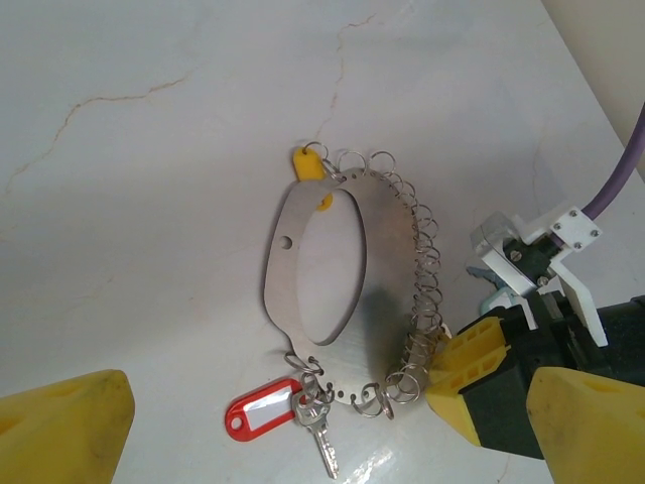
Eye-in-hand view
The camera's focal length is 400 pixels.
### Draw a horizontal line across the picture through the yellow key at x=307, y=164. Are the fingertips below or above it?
In the picture, the fingertips are below the yellow key at x=307, y=164.

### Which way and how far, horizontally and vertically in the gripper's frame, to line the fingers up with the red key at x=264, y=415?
Move 1.4 inches left and 4.4 inches down.

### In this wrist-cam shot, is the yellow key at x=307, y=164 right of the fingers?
No.

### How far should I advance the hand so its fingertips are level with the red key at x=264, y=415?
That'd be 3.4 inches.

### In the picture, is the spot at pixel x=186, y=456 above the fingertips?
No.

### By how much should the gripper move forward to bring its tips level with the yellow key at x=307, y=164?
Around 8.4 inches forward.

